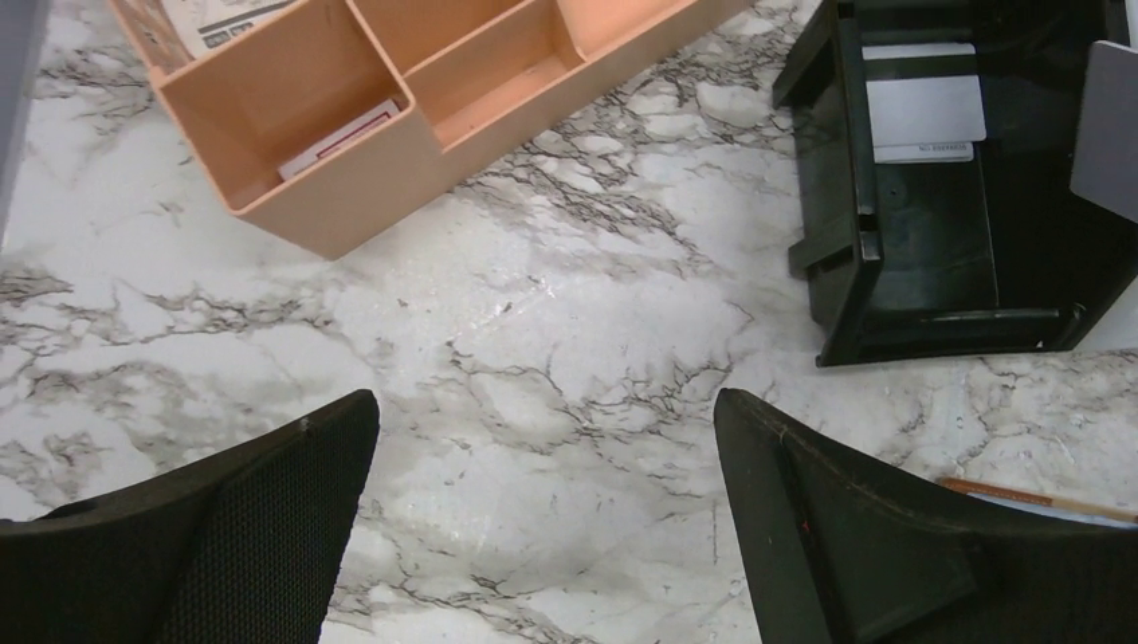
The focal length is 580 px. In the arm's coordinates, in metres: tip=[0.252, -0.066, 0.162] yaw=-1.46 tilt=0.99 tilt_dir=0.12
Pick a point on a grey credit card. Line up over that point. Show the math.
Grey credit card: pixel (1103, 175)
Going straight down, the gripper lands at: (559, 398)
Error right in the image ≈ 0.192 m
Error up in the image ≈ 0.077 m
Image right, in the arm's axes = (cos(yaw), sin(yaw)) = (cos(-1.46), sin(-1.46)) = (0.111, -0.994)
Image up, in the arm's axes = (-sin(yaw), cos(yaw)) = (0.994, 0.111)
Move = error right * image right + error up * image up = 0.192 * (0.111, -0.994) + 0.077 * (0.994, 0.111) = (0.098, -0.182) m
Goal = tip + move = (0.252, -0.066) + (0.098, -0.182) = (0.350, -0.248) m
Length of the move = sqrt(0.098^2 + (-0.182)^2) = 0.207 m
Lined up before moving (within 0.02 m)? 0.207 >= 0.02, so no
